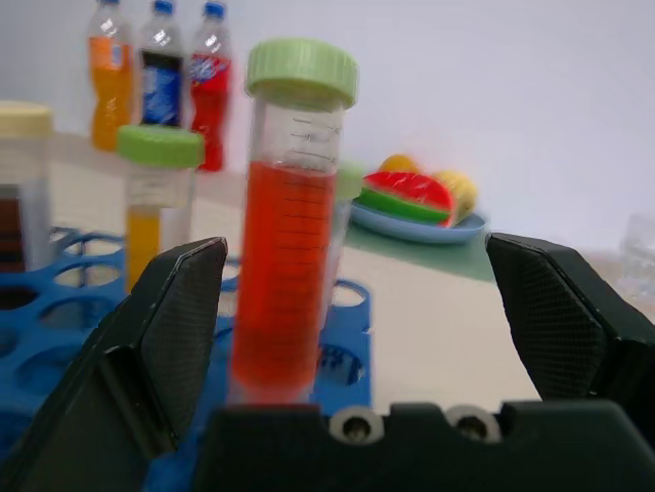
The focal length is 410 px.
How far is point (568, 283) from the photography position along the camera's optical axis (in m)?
0.072

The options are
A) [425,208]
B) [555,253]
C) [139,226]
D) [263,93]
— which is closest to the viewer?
[555,253]

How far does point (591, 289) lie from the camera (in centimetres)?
6.9

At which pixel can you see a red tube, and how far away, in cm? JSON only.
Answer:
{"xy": [287, 256], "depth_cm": 11.8}

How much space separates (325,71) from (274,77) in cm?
1.4

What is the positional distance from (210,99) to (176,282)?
0.631 metres

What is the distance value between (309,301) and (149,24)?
675 mm

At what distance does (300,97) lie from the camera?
0.374 ft

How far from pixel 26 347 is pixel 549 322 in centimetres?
15.6

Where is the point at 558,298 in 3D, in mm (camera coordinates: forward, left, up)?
(73, -43, -10)

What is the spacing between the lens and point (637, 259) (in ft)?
1.521

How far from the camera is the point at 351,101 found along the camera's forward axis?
0.407 ft

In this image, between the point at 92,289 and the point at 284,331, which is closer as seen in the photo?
the point at 284,331

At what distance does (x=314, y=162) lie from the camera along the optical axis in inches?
4.61

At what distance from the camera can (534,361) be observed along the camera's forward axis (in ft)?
0.269

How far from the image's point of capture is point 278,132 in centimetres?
11.6

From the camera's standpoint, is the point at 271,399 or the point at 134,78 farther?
the point at 134,78

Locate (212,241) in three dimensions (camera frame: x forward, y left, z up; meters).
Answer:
(0.096, 0.026, 0.001)
